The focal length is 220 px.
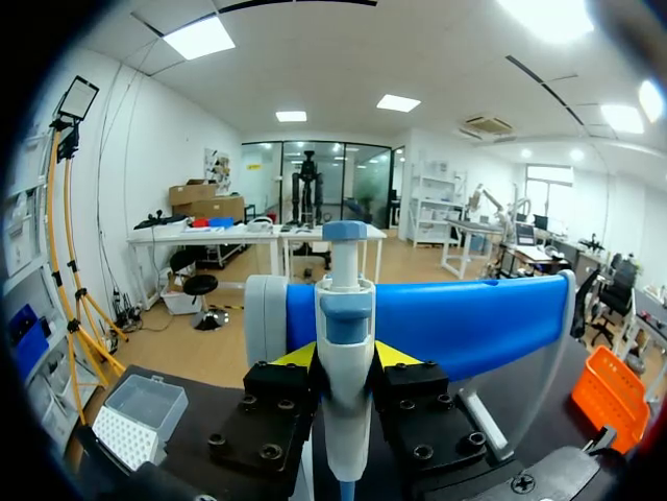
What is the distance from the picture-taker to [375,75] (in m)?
2.078

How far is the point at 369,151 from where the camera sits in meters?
5.250

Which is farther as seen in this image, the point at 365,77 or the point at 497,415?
the point at 365,77

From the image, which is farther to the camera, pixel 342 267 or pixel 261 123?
pixel 261 123

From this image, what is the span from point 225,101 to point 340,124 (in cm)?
268.7

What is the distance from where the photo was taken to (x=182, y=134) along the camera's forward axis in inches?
86.64

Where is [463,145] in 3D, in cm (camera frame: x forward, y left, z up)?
(403.5, -270.5, 264.3)

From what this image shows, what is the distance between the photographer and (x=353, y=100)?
3.001 m

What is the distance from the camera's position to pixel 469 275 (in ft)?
9.753

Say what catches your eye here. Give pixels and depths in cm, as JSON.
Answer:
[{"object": "pipette", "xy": [345, 407], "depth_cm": 8.8}]

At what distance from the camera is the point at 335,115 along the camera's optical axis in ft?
12.439

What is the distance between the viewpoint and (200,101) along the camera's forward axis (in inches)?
89.46

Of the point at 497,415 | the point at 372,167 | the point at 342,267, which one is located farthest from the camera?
the point at 372,167

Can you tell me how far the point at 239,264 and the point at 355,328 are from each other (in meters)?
3.266

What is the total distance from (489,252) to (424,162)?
2274 mm

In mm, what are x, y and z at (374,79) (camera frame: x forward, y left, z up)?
(2192, -396, 2410)

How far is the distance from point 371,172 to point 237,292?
4606 mm

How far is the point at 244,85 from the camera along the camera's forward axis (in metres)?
2.139
